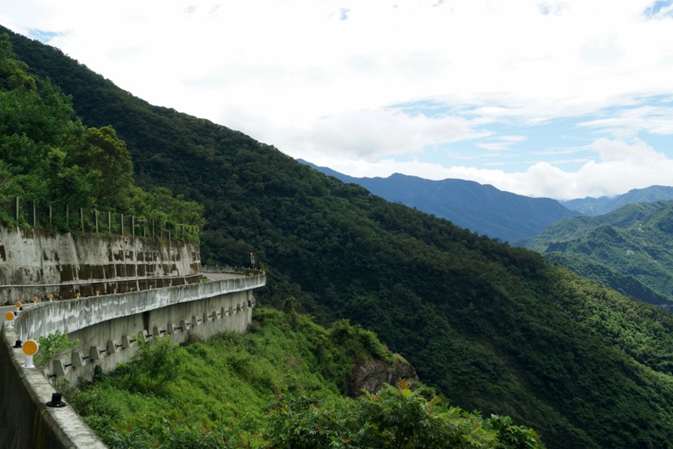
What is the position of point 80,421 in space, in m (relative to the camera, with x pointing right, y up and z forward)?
(-2.04, -1.56, 4.92)

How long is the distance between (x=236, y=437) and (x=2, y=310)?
16.8 metres

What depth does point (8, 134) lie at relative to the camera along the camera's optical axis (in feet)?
162

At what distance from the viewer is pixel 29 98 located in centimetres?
5751

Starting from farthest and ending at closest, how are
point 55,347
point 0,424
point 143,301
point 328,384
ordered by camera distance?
point 328,384 > point 143,301 > point 55,347 > point 0,424

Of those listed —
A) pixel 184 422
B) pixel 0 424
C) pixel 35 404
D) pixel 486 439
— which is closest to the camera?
pixel 35 404

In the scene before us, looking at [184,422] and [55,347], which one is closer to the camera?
[55,347]

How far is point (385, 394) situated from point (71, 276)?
1188 inches

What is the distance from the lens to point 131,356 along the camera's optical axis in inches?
814

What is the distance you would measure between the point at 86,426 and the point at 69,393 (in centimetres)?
679

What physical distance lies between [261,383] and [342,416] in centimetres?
2266

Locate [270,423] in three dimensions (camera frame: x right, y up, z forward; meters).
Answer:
(-1.16, -3.48, 10.84)

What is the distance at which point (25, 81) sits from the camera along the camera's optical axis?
66.0 metres

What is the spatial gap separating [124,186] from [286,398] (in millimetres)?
41198

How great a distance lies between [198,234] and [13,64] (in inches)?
1107

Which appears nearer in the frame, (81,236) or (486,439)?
(486,439)

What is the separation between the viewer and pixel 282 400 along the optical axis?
12446 mm

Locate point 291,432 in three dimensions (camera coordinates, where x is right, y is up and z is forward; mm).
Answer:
(-743, -3424, 10227)

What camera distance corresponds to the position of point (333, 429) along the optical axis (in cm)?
1004

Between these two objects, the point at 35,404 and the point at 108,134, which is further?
the point at 108,134

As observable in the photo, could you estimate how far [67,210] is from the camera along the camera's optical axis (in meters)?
36.0

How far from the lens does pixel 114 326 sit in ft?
66.5

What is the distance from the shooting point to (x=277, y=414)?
1091 cm
